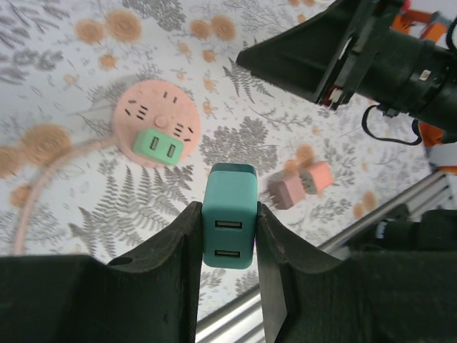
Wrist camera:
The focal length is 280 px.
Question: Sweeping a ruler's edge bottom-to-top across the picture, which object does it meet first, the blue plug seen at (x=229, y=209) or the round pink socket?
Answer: The blue plug.

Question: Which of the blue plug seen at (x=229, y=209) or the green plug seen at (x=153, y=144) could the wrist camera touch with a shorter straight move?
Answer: The blue plug.

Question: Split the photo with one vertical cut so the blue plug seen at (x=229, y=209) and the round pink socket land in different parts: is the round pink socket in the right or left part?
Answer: Left.

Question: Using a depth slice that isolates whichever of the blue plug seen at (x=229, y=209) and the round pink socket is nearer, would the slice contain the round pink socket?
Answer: No.

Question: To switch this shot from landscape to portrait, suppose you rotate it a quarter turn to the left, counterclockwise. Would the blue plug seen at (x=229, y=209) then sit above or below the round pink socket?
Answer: Above.

